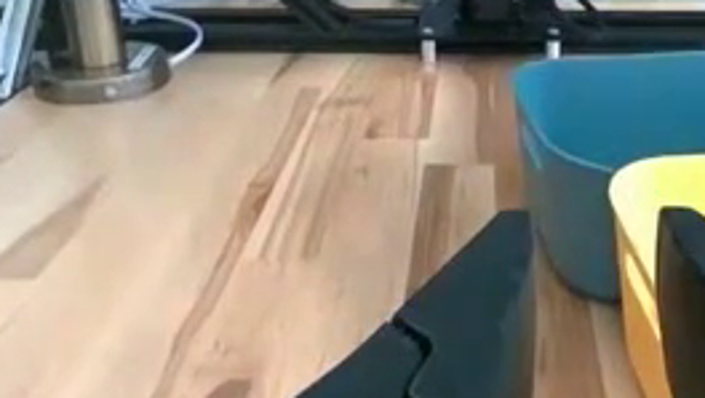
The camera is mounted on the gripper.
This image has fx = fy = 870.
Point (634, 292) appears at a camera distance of 12.6 in.
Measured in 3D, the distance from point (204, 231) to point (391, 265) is 4.3 in.
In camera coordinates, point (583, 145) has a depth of 19.3 in.
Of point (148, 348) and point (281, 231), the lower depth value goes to point (148, 348).
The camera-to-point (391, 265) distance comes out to 17.7 in.
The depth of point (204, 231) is 19.5 in.
